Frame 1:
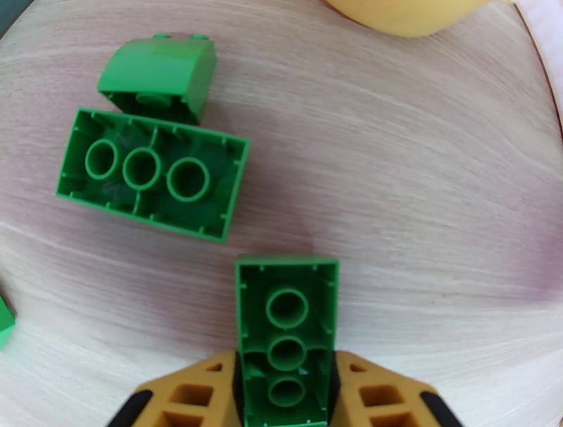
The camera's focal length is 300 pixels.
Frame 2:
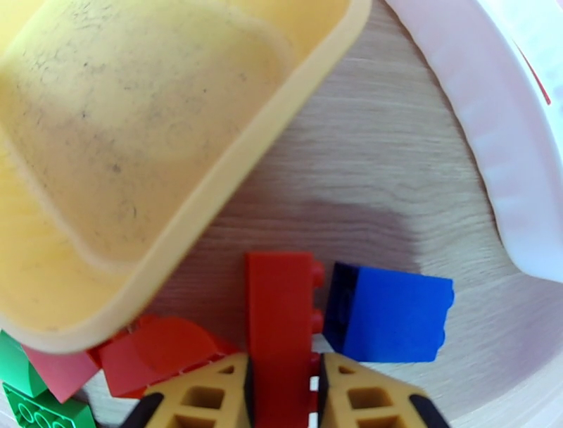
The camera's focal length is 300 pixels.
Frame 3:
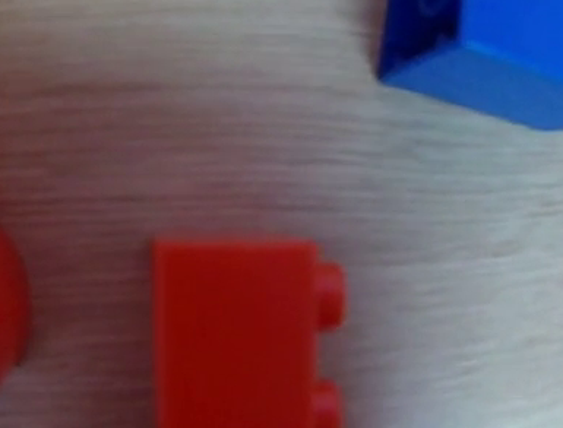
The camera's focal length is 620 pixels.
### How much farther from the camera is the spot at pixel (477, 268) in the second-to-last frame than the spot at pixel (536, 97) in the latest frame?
3 cm.

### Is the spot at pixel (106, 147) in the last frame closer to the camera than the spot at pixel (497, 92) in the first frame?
Yes.

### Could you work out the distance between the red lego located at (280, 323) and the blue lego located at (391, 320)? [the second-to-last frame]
4 cm.

